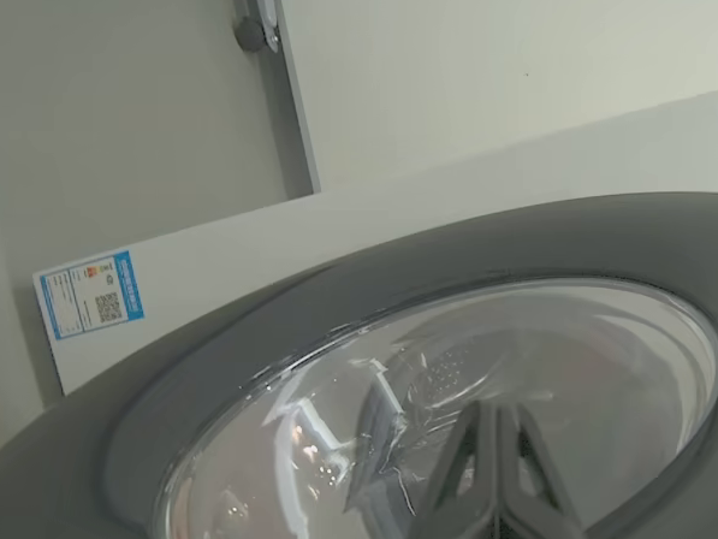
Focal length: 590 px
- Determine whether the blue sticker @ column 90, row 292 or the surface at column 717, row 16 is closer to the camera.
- the blue sticker @ column 90, row 292
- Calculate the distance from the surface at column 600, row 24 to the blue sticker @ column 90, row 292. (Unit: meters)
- Straight line: 0.88 m.
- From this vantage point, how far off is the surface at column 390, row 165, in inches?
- The camera is 45 in from the surface at column 390, row 165.
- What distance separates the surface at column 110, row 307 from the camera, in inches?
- Approximately 25 in.
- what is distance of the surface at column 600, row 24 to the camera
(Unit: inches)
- The camera is 40 in from the surface at column 600, row 24.
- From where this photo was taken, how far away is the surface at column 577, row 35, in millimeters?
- The depth is 1020 mm.
